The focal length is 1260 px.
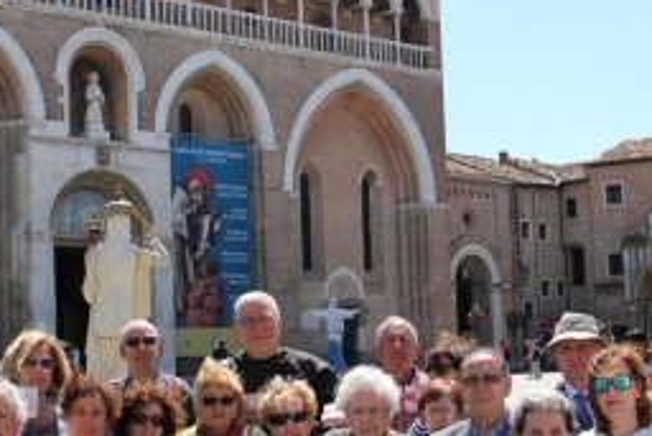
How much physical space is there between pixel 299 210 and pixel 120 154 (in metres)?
5.17

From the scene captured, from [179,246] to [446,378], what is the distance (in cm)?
2140

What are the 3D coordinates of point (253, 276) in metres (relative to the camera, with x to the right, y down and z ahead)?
(-1.64, 1.33, 28.59)

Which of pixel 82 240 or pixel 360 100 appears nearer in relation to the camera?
pixel 82 240

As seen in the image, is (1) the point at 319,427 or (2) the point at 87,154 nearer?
(1) the point at 319,427

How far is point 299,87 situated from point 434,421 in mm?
24466

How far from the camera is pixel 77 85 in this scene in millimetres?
26834

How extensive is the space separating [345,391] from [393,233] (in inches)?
1080

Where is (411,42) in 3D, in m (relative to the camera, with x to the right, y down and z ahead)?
(2.28, -4.68, 33.76)

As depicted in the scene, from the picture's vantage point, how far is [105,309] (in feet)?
40.0

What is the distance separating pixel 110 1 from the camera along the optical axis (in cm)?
2707

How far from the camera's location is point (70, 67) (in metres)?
26.3

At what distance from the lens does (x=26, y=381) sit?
6.23 metres

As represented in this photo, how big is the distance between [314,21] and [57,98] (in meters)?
8.65

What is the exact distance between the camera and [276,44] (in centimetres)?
2969

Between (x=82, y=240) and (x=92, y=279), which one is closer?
(x=92, y=279)

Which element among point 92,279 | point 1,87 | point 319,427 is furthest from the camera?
point 1,87

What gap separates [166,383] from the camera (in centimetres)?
633

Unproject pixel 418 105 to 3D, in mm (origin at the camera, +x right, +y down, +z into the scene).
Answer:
(2407, -2892, 32672)

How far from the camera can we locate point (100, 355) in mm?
11565

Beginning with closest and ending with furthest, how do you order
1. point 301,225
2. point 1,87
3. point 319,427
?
point 319,427 → point 1,87 → point 301,225

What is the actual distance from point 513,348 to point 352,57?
1373 centimetres

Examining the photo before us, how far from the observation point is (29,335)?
20.8ft
